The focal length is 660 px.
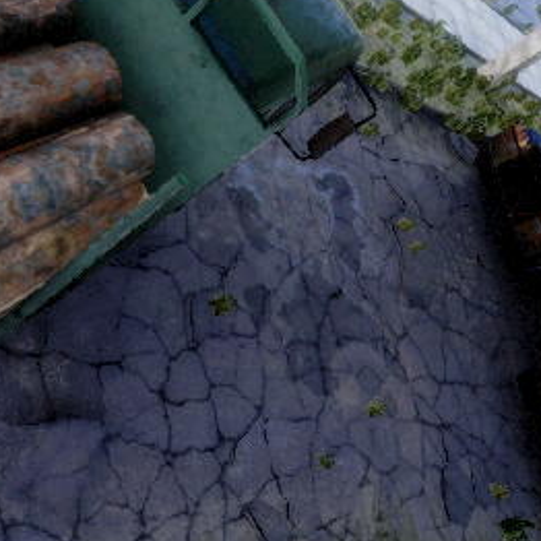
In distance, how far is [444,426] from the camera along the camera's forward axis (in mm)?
9881

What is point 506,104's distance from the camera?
16.9 metres

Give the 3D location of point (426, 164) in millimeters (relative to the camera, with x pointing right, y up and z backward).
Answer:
(3107, 2118, -12692)

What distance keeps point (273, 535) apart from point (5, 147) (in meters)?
5.57

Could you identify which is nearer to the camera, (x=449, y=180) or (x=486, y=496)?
(x=486, y=496)

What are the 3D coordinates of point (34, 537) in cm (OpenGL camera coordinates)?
(-191, -218, -575)

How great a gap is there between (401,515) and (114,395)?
4.21m

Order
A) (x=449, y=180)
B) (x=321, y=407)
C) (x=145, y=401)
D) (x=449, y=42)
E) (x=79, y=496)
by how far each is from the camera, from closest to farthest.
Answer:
(x=79, y=496) < (x=145, y=401) < (x=321, y=407) < (x=449, y=180) < (x=449, y=42)

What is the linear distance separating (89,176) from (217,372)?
4933 millimetres

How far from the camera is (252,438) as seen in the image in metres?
7.48

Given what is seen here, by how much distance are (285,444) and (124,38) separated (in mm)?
5530

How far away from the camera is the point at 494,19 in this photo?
62.5 feet

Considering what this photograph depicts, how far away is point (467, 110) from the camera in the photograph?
49.4ft

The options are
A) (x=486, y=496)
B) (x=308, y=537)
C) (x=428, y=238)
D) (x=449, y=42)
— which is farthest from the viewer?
(x=449, y=42)

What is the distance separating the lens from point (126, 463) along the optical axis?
21.3ft

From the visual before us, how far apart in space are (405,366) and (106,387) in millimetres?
4819

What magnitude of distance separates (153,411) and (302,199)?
414 cm

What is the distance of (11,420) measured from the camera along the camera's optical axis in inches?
235

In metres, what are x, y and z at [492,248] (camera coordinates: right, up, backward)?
(4.57, 0.47, -13.14)

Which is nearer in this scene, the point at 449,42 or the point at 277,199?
the point at 277,199

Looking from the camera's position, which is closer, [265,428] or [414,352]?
[265,428]

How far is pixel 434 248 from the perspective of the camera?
11.6 meters

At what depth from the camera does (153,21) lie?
126 inches
